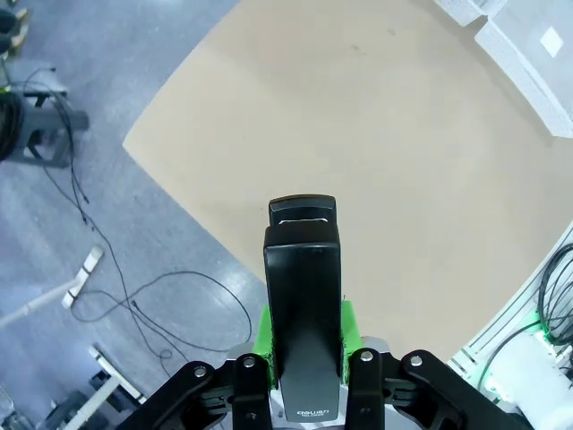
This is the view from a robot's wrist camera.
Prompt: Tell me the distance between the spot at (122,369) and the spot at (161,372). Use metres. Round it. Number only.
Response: 0.3

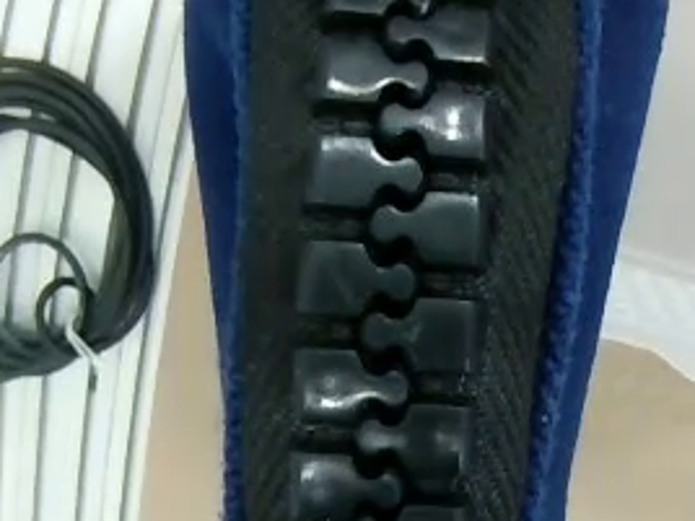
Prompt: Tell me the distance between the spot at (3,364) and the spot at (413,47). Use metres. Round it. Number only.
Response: 0.4

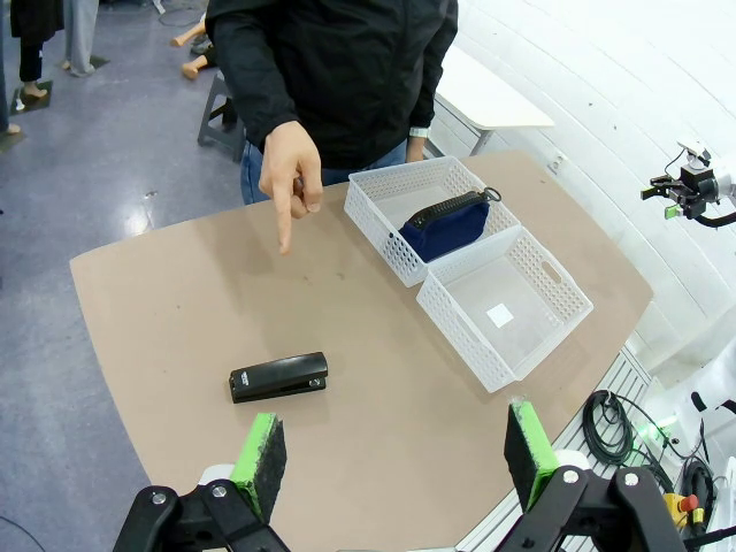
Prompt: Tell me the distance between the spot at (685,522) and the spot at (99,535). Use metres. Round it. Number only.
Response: 1.6

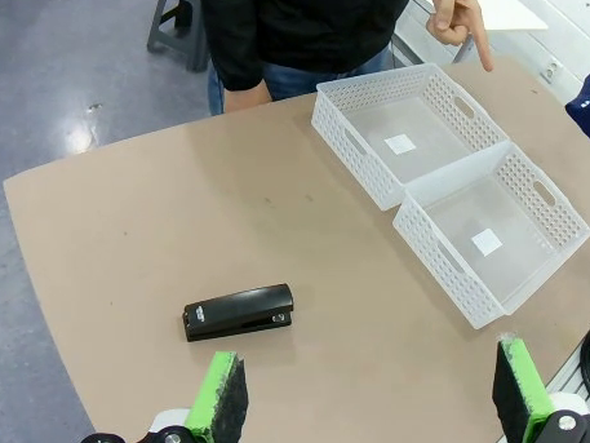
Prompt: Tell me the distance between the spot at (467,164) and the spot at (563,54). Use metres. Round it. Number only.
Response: 1.5

